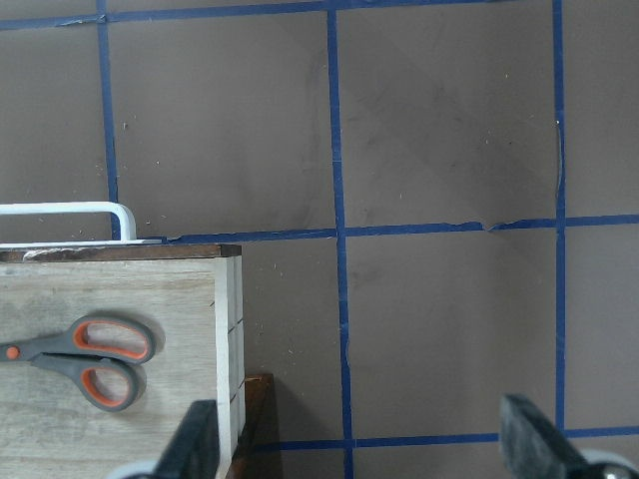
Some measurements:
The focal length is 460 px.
**Q: how far are the fingertips from the scissors at <65, 353>? Give it in millimetres.**
323 mm.

